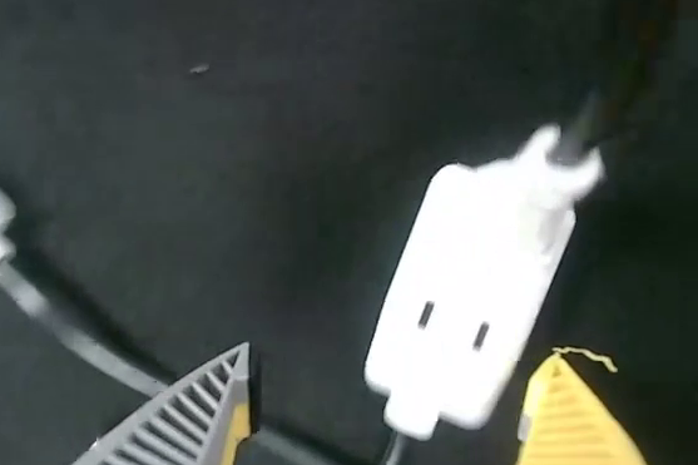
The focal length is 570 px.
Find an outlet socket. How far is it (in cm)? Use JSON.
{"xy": [475, 287], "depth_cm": 11.4}
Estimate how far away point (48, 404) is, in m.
0.157
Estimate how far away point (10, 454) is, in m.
0.161
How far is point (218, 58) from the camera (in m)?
0.144
